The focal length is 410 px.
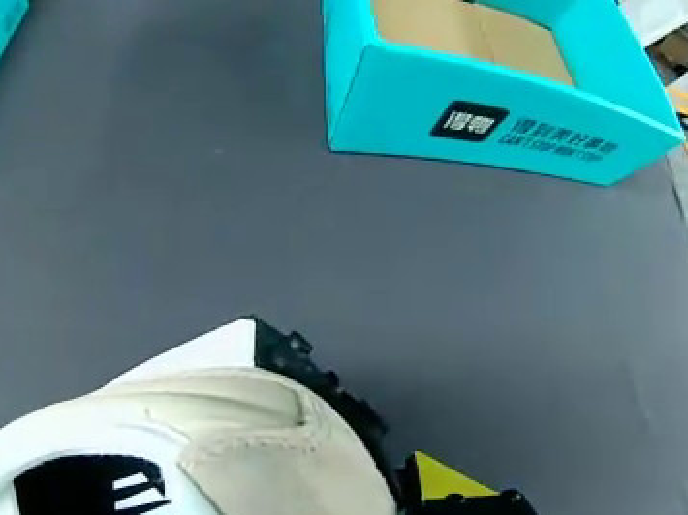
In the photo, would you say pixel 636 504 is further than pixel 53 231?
Yes

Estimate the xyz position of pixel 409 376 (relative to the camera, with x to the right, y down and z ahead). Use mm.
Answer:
(55, 99, 326)

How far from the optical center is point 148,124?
0.34 meters

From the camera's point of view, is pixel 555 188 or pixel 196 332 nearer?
pixel 196 332

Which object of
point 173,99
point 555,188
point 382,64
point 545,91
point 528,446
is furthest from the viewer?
point 555,188

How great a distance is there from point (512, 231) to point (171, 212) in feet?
1.06

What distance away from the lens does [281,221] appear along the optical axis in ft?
1.13

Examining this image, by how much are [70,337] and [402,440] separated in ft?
0.96

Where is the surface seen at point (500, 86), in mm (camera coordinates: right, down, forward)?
(117, -136, 279)

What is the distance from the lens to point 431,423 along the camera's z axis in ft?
1.04

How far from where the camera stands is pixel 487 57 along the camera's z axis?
45.8cm

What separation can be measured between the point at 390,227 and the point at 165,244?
7.70 inches

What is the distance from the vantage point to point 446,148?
37.0 cm

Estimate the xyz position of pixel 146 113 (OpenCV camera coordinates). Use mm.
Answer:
(-194, -145, 348)

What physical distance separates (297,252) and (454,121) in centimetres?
17.5

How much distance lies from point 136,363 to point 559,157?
448mm

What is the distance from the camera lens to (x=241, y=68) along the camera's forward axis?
38.2cm

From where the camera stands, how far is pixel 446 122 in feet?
1.08

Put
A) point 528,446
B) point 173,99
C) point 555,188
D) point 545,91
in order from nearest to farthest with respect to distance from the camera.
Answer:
point 545,91 < point 528,446 < point 173,99 < point 555,188

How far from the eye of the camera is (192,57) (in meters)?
0.38

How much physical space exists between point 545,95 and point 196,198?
0.996ft

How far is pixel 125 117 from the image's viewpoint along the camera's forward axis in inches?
13.50

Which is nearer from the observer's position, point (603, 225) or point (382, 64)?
point (382, 64)
